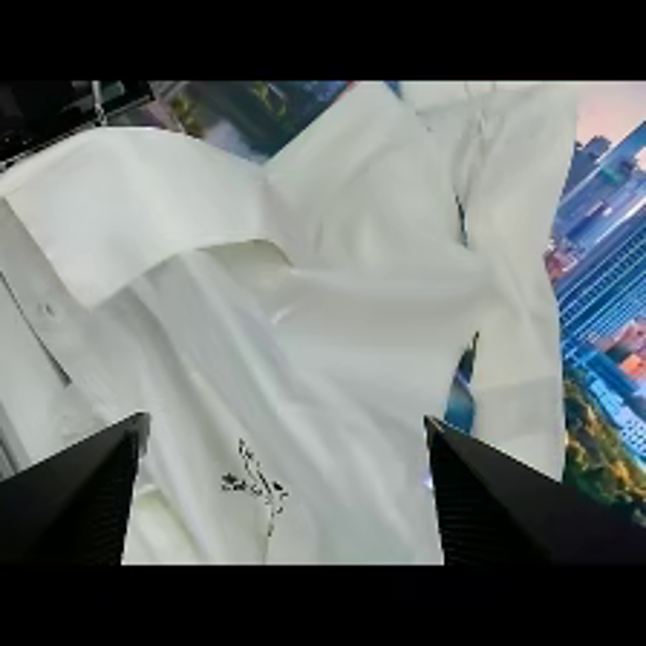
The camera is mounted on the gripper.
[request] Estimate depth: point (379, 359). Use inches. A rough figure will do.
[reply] Looks like 20 in.
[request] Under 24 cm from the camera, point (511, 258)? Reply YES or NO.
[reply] NO.
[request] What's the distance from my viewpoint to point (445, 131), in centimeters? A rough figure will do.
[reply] Around 54 cm.
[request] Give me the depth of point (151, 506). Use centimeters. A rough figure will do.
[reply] The camera is 52 cm from point (151, 506).
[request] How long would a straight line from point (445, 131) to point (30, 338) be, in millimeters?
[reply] Just about 427 mm.
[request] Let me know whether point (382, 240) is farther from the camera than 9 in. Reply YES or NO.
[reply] YES.
